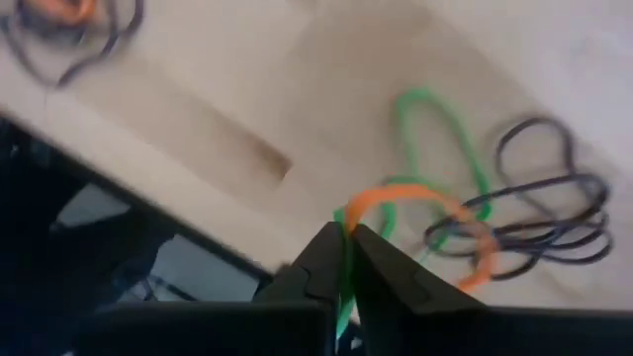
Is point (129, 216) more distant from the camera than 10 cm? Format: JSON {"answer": true}
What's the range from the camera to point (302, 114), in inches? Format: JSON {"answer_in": 6}
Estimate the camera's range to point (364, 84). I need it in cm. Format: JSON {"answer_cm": 14}
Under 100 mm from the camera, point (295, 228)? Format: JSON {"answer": false}
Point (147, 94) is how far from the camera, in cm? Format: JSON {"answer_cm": 17}
